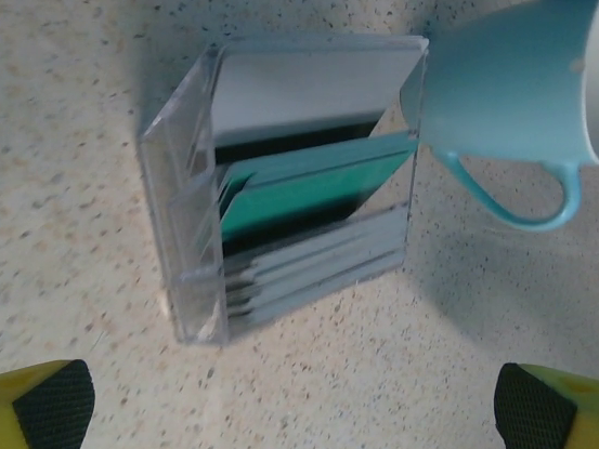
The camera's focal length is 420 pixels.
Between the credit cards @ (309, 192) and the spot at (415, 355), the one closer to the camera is the credit cards @ (309, 192).
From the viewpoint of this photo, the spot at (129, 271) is 0.173 m away.
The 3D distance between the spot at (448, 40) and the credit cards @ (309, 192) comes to 0.140 m.
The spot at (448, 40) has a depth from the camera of 0.231 m.
